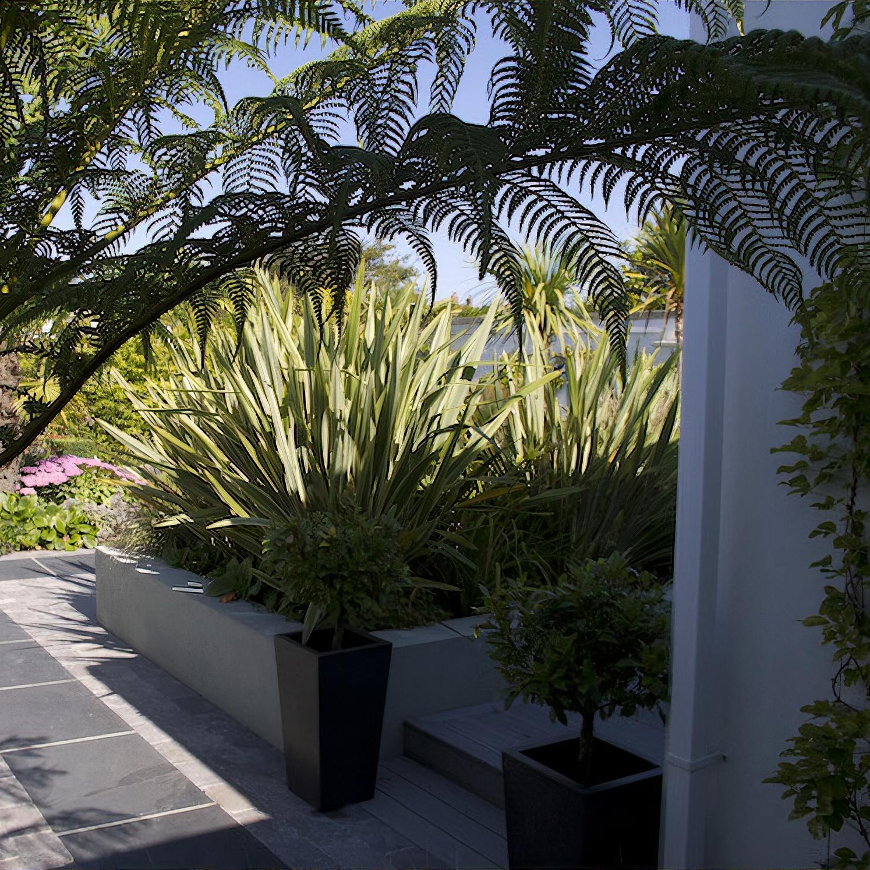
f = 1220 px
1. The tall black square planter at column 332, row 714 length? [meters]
I'd say 0.62 m.
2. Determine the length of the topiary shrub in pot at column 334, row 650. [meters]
I'd put the topiary shrub in pot at column 334, row 650 at 1.04 m.
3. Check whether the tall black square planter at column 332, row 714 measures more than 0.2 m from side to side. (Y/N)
Y
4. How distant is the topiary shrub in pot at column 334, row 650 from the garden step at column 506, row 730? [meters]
0.88 m
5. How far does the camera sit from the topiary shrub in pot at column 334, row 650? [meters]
It's roughly 4.25 m from the lens.
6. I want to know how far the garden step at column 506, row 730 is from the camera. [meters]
It's 4.68 m away.
